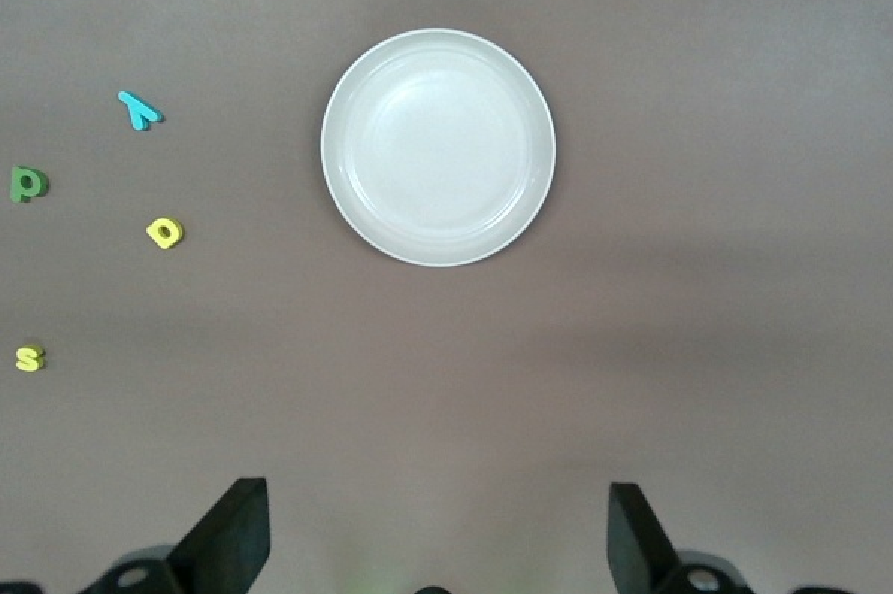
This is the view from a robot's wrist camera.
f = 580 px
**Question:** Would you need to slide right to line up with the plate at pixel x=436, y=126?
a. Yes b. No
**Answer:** b

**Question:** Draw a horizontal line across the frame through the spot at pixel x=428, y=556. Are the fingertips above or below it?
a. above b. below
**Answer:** a

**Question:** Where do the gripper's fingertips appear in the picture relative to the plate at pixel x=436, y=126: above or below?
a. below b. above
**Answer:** a

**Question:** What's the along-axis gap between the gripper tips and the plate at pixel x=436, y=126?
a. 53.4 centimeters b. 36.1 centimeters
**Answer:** b

